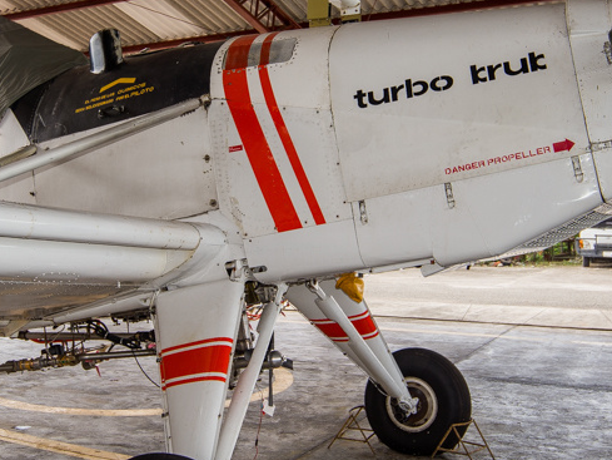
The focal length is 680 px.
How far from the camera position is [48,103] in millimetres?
3948

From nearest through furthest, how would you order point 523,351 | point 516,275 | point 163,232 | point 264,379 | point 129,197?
point 163,232
point 129,197
point 264,379
point 523,351
point 516,275

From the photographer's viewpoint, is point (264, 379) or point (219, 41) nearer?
point (219, 41)

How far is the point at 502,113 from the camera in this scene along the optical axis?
2.90 m

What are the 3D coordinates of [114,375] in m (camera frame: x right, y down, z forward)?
(-2.31, 1.73, 8.11)

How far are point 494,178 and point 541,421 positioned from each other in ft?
12.2

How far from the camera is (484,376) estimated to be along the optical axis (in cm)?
782

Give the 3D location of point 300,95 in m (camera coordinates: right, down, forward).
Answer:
(-0.03, -0.63, 3.16)

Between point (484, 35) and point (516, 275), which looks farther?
point (516, 275)

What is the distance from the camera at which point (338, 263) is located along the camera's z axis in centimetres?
317

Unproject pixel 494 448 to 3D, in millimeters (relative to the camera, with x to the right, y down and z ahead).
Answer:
(1389, 1604, 5147)

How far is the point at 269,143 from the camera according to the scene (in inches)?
126

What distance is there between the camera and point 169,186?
3411 millimetres

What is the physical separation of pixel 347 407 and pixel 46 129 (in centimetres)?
390

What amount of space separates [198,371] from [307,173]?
102 centimetres

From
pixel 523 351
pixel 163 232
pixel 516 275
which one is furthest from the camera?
pixel 516 275

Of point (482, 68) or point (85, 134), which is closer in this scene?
point (482, 68)

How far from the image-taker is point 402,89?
304cm

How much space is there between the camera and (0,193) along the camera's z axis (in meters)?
3.87

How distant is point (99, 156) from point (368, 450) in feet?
9.64

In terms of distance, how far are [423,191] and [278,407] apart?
397 centimetres

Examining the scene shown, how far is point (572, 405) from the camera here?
6.49 m

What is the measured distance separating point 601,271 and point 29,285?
25.4 m
